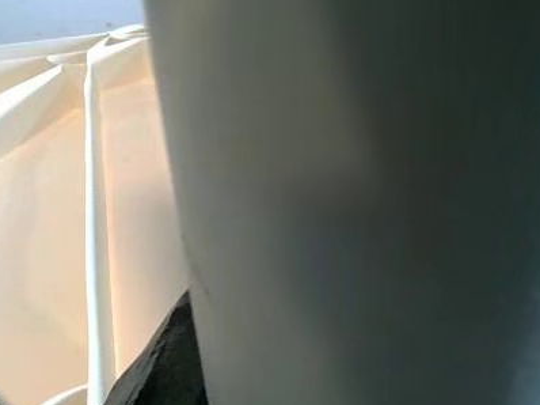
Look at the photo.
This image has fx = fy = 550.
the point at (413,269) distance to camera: 5.0 cm
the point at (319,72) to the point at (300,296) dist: 2.2 cm
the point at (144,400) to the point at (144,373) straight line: 0.4 cm
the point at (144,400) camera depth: 6.4 cm
